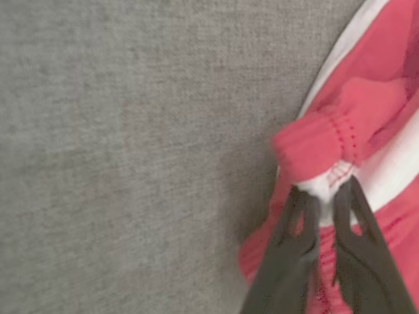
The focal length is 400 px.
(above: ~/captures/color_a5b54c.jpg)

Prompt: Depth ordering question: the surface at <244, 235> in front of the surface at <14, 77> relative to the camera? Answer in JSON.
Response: {"result": false}

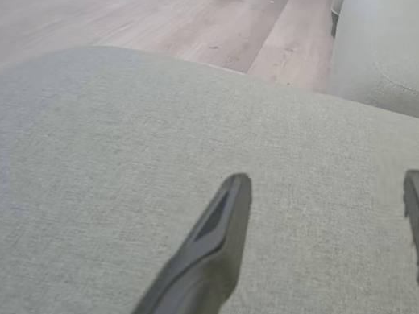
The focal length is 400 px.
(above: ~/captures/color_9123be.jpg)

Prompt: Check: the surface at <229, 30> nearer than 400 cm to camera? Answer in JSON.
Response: {"result": true}

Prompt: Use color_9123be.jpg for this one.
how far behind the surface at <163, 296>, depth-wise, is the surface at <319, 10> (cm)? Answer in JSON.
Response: {"result_cm": 204.5}

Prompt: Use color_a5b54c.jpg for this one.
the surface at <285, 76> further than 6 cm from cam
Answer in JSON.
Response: {"result": true}

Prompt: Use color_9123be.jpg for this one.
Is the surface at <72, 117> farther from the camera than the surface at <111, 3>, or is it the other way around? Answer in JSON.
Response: {"result": "surface at <111, 3>"}

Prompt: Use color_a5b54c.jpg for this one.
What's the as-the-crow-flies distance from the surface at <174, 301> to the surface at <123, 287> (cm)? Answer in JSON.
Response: {"result_cm": 2.1}

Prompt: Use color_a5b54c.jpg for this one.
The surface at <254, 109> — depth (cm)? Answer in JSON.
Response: {"result_cm": 13.5}

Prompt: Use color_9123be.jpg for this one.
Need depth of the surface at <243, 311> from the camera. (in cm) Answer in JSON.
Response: {"result_cm": 20.6}

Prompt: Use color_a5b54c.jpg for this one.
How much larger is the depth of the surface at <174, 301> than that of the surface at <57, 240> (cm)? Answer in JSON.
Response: {"result_cm": 2.9}

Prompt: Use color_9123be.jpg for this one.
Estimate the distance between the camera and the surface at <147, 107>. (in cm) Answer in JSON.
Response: {"result_cm": 36.3}

